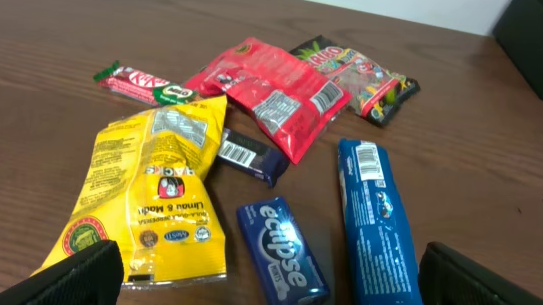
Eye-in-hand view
Give me the range from the camera to pixel (66, 90).
A. 33 cm B. 22 cm C. 15 cm D. 47 cm
=> A.
what is distance of pixel (522, 260) to the camera
A. 27 cm B. 18 cm
=> A.
What's the distance to pixel (492, 285) from the camera position?
A. 7 cm B. 12 cm C. 4 cm D. 2 cm
=> A.
